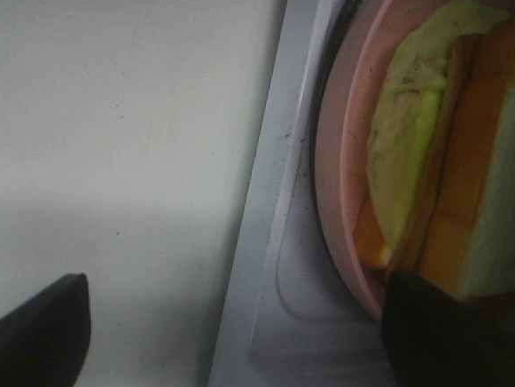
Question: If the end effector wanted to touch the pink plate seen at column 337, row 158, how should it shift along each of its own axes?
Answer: 42 millimetres right, 20 millimetres up and 70 millimetres forward, relative to the hand.

